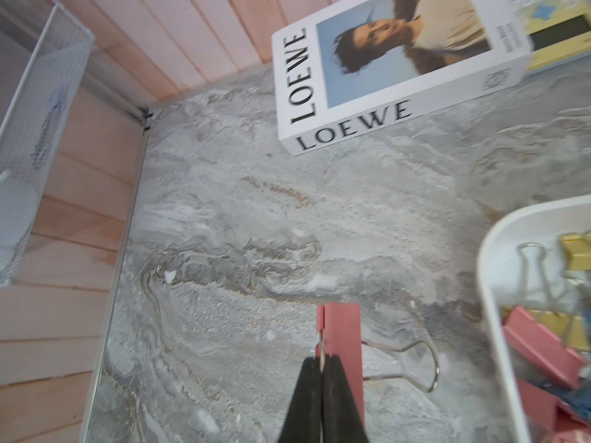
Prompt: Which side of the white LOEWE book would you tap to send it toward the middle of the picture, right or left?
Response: right

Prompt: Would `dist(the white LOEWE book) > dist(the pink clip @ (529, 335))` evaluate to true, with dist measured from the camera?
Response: yes

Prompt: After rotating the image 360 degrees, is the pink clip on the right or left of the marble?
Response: right

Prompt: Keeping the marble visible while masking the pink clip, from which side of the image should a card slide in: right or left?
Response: right

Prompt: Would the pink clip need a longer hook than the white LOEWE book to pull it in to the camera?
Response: no

